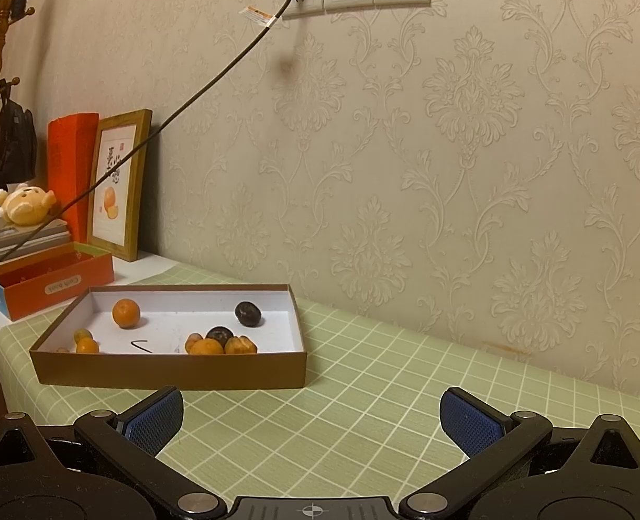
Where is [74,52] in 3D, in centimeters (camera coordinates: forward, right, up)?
(101.2, -82.2, 73.7)

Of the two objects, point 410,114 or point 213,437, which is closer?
point 213,437

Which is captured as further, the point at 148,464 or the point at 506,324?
the point at 506,324

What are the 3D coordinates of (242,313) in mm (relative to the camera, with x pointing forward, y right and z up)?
(551, -111, -77)

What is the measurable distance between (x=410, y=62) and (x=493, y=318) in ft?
1.28

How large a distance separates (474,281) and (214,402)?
385 mm

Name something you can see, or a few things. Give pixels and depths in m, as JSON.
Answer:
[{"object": "green grid cloth", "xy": [365, 421], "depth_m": 0.374}]

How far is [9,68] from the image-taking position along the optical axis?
1.47 meters

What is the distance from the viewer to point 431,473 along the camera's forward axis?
0.990 ft

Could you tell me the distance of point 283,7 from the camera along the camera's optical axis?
54.8 centimetres

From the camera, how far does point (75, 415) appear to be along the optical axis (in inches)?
12.86

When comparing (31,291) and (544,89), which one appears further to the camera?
(31,291)

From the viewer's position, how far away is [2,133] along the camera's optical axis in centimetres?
104.0

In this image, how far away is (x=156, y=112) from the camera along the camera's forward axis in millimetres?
818

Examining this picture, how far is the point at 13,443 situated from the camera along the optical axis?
0.06m

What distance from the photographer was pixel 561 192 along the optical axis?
17.48 inches

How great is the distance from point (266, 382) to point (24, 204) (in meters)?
0.94

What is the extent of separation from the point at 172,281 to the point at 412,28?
2.017ft
